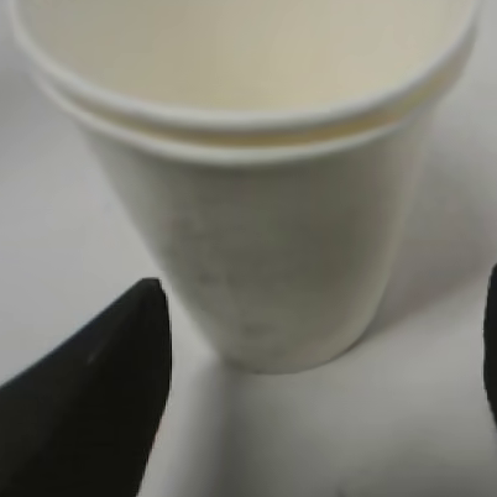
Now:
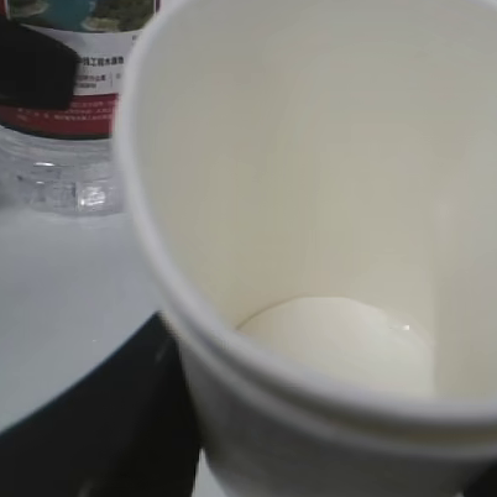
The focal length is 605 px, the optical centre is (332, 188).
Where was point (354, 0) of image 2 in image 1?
out of view
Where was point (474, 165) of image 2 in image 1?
out of view
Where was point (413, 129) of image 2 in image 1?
out of view
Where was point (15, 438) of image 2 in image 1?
on the gripper
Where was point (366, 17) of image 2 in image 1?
out of view
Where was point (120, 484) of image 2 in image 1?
on the gripper
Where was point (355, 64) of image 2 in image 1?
out of view
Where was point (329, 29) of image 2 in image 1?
out of view
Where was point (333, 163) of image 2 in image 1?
out of view
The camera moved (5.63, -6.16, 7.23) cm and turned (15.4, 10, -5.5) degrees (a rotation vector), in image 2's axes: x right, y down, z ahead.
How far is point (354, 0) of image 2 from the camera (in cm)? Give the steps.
Same point in image 1: out of view, so can't triangulate
Estimated depth ≈ 9.5 cm
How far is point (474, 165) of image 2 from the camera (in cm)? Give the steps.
Same point in image 1: out of view, so can't triangulate
Estimated depth ≈ 10.2 cm
